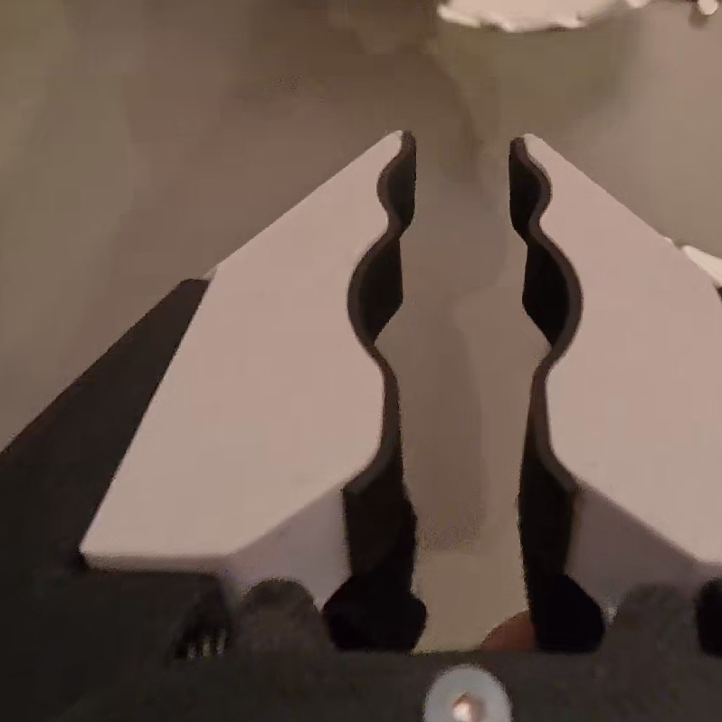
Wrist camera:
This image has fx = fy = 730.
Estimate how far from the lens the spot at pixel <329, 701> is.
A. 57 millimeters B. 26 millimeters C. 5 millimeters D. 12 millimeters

A

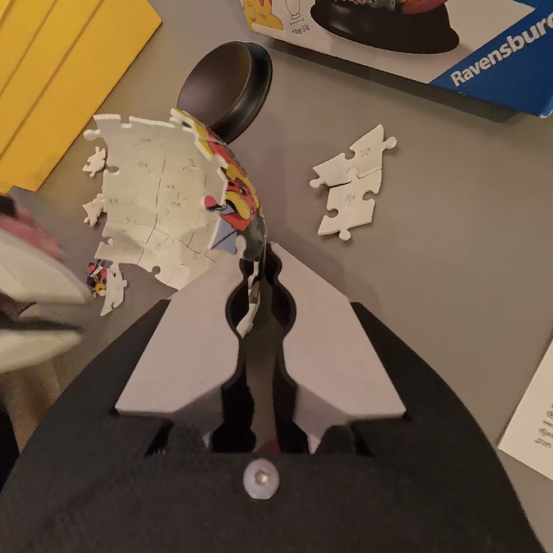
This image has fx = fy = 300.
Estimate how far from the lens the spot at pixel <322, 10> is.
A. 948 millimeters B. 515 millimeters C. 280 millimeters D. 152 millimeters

D

